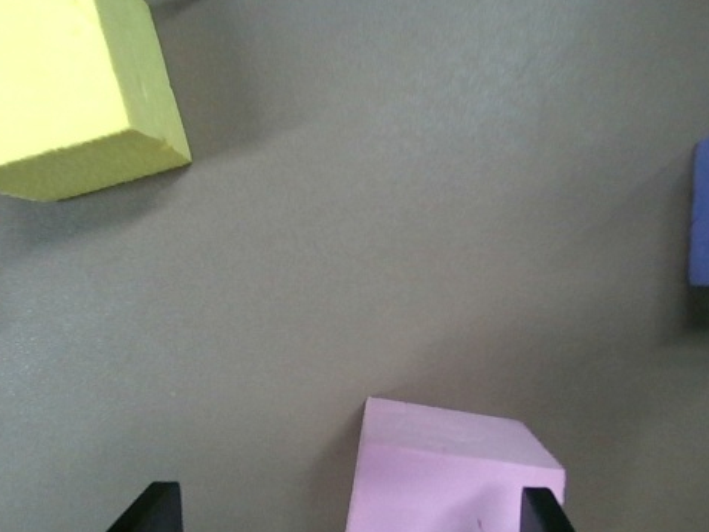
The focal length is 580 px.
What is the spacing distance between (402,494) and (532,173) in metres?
0.133

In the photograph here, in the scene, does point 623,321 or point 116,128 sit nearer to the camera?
point 116,128

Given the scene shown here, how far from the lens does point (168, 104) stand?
219 mm

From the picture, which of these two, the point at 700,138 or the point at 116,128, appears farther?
the point at 700,138

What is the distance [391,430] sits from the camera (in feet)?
0.601

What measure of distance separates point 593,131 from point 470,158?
0.165ft

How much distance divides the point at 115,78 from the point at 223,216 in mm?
70

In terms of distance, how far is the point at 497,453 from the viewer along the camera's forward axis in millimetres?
172

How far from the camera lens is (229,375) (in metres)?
0.230

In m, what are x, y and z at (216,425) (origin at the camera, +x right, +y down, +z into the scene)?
(-0.055, 0.064, 0.230)

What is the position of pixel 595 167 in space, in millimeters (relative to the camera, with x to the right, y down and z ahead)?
(96, -39, 226)

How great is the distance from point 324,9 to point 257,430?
167 mm

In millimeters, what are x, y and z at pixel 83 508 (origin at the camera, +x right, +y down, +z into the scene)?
(-108, 98, 231)

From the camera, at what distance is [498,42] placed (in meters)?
0.227

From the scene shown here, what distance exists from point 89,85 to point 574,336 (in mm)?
190

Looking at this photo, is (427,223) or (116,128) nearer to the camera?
(116,128)

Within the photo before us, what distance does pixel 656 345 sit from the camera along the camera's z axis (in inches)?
8.84

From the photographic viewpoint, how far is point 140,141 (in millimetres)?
187

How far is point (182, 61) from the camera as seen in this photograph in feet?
0.756

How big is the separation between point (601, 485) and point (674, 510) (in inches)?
1.30

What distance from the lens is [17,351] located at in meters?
0.232
